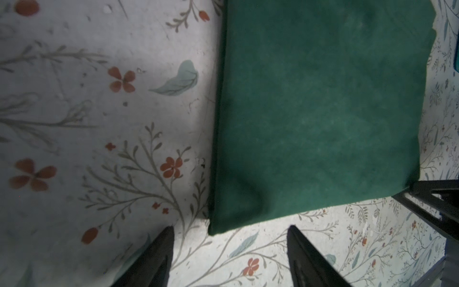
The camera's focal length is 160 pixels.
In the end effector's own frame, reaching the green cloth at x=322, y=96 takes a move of 0.07 m right, 0.06 m up and 0.06 m forward.
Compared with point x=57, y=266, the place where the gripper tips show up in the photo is higher.
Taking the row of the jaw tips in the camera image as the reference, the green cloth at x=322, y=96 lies above it.
